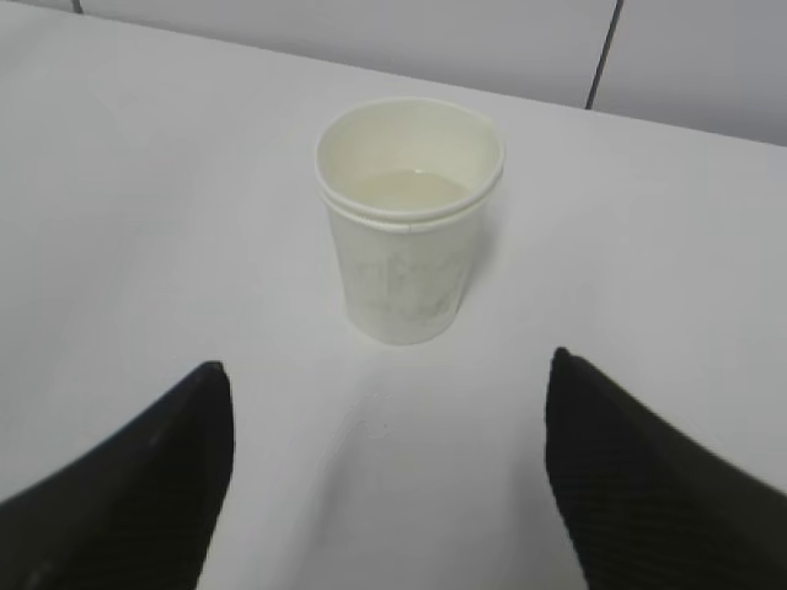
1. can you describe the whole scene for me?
a pale off-white cup stands on a plain white surface, with a greyish background behind it. two dark, blurry gripper fingers reach in from the lower left and lower right. there's a small faint mark on the surface in front of the cup.
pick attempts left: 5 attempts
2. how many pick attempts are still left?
there are 5 pick attempts left.
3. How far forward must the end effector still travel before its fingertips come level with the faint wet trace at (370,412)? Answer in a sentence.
In the gripper's forward direction, the gap from the tips to the faint wet trace at (370,412) measures 4.2 inches.
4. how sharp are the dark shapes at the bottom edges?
blurry and out of focus
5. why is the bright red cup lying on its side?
the cup is actually off-white and standing upright.
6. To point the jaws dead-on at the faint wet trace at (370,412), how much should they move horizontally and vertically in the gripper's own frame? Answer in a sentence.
Lining up the fingers on the faint wet trace at (370,412) means moving them 0.3 inches left and 3.3 inches down.
